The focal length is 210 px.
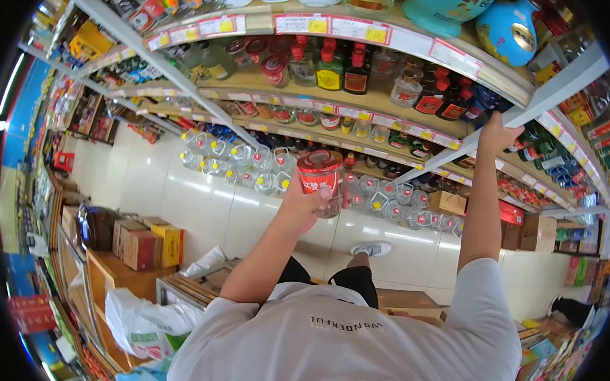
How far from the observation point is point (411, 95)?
0.436 metres

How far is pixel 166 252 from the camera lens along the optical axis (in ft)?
4.626

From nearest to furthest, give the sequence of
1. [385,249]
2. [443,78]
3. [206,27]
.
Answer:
[206,27] → [443,78] → [385,249]

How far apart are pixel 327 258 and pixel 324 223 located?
255 mm

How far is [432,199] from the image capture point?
3.913 ft

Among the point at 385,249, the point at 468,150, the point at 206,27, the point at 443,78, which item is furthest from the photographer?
the point at 385,249

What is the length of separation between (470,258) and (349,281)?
1.922 feet

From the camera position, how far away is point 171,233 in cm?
145.2

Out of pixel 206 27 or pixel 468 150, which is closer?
pixel 206 27

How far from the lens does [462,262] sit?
32.5cm

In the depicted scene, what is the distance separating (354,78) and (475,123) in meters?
0.410

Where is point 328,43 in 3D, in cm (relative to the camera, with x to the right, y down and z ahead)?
(5.3, -33.6, 39.5)

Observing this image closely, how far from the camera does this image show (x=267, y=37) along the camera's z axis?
0.483m

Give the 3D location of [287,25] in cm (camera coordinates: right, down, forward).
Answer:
(-3.0, -26.6, 26.5)

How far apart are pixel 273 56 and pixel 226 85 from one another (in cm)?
19.1

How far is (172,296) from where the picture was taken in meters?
0.753

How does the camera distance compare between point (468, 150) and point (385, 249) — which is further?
point (385, 249)

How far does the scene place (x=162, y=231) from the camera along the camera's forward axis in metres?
1.388

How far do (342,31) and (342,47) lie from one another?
20.3 cm

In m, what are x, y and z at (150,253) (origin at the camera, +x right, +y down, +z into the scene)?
(-1.184, 0.485, 1.253)

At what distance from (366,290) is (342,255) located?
875mm

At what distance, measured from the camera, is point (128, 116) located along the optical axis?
1125mm
